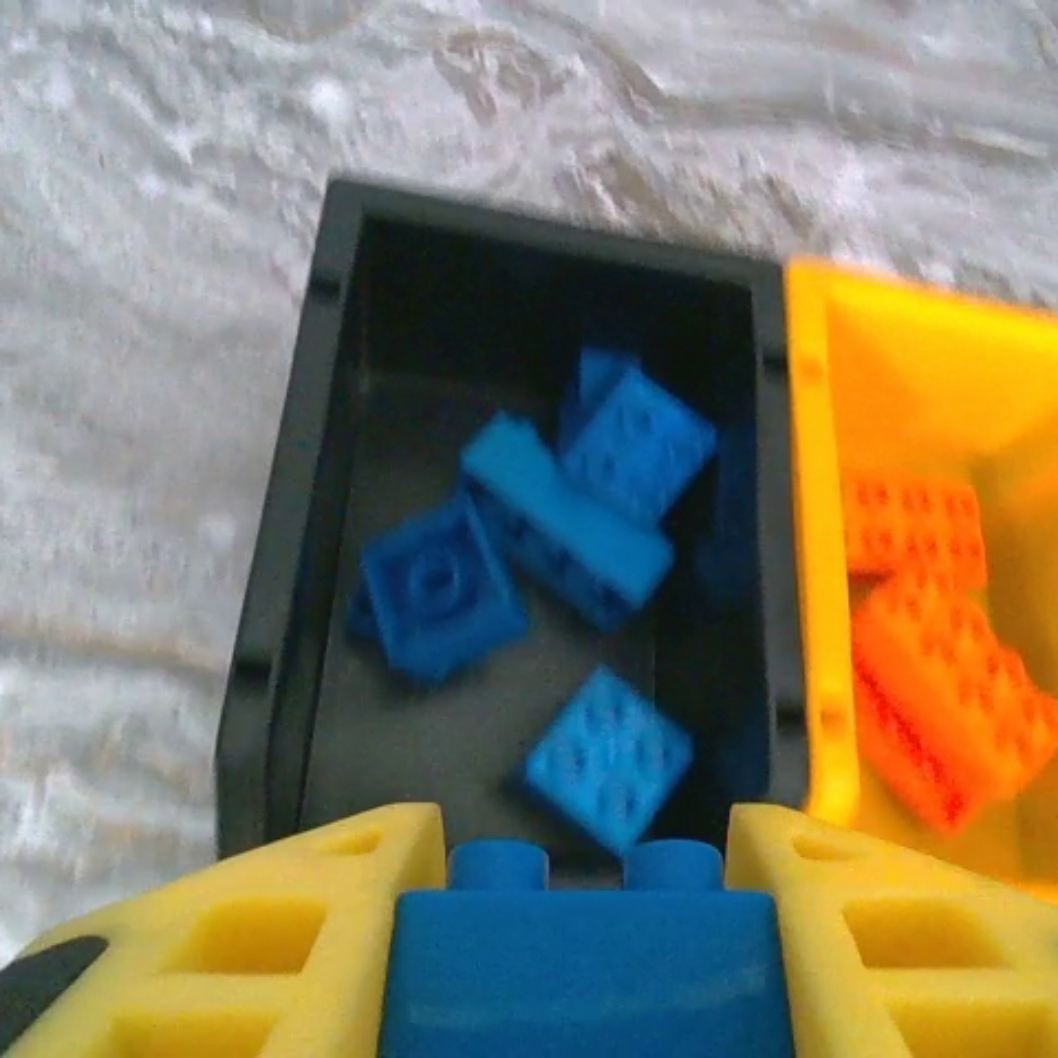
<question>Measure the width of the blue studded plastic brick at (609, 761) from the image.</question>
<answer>1.3 inches.</answer>
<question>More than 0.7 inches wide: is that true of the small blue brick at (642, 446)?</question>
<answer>Yes.</answer>
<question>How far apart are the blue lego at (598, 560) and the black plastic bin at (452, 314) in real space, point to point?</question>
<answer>3.2 inches.</answer>
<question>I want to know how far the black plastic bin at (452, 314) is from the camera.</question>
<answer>9.7 inches.</answer>
